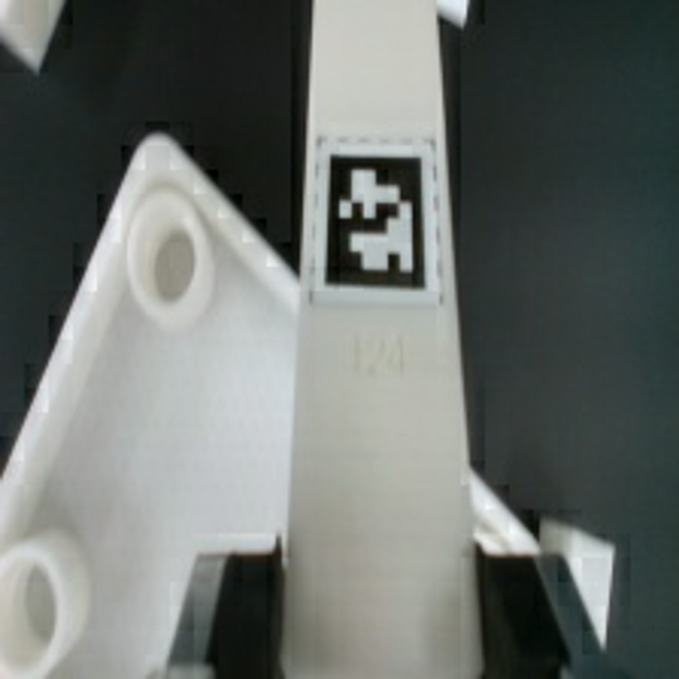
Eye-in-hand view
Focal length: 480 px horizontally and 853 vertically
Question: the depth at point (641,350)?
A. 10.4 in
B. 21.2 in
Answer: A. 10.4 in

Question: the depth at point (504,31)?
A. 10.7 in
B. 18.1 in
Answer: A. 10.7 in

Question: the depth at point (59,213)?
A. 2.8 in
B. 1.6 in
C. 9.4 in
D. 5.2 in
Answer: C. 9.4 in

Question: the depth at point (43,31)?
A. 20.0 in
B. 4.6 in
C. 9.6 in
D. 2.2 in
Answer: C. 9.6 in

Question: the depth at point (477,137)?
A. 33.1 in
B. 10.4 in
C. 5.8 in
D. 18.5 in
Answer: B. 10.4 in

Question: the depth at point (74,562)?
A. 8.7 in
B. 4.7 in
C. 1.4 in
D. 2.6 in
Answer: A. 8.7 in

